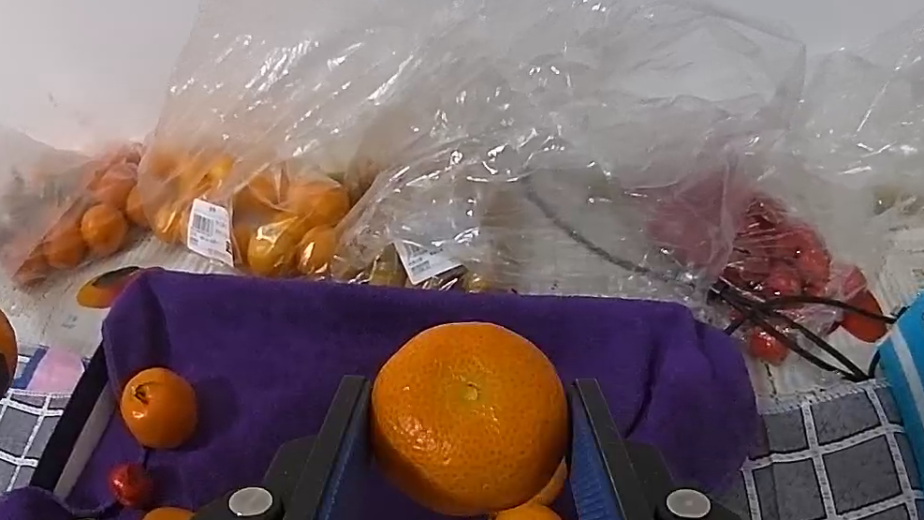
Query: 2 inches of clearance, enough for the round orange seen at [466, 406]? Answer yes or no.
Result: Yes
